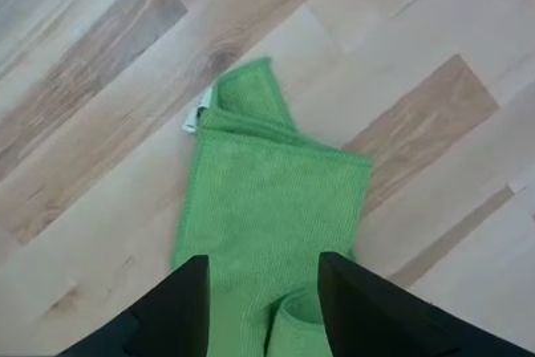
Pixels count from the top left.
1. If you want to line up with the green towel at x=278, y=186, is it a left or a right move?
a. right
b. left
a.
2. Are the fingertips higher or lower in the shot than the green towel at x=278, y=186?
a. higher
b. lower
b.
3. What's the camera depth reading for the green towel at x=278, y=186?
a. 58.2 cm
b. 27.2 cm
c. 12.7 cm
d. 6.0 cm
b.
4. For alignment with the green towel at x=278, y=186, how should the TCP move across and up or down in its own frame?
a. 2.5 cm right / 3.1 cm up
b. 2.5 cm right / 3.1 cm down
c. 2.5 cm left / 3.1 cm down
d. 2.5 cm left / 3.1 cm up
b.
